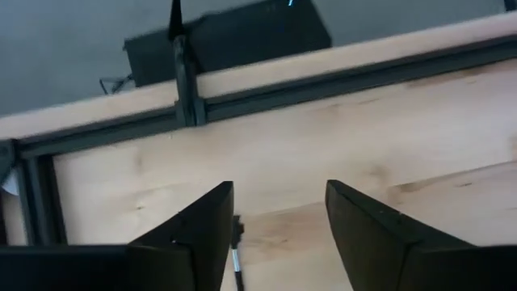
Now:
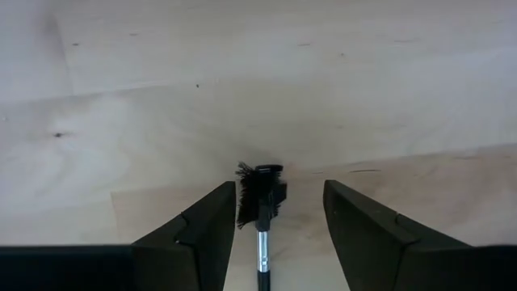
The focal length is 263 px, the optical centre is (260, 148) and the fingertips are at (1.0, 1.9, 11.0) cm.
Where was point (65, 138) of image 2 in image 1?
[142, 210]
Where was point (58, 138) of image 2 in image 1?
[139, 210]
